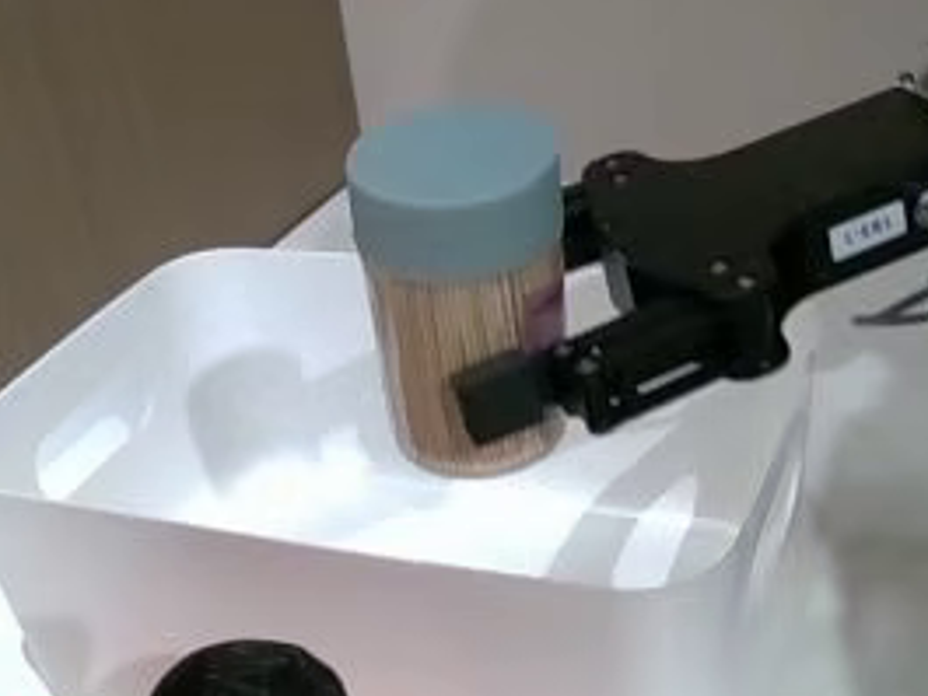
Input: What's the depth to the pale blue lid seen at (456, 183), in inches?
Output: 13.1in
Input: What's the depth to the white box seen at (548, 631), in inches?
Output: 16.2in
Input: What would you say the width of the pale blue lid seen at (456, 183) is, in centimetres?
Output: 5.0cm
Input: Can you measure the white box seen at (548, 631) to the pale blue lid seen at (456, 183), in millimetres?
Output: 151mm
